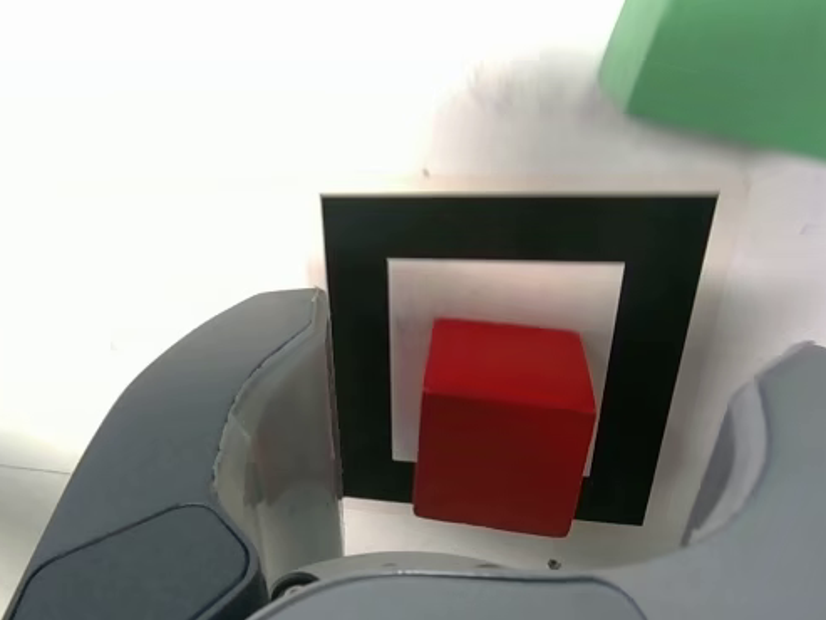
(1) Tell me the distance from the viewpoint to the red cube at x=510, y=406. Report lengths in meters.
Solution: That's 0.152 m.
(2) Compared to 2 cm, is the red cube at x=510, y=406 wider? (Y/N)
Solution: Y
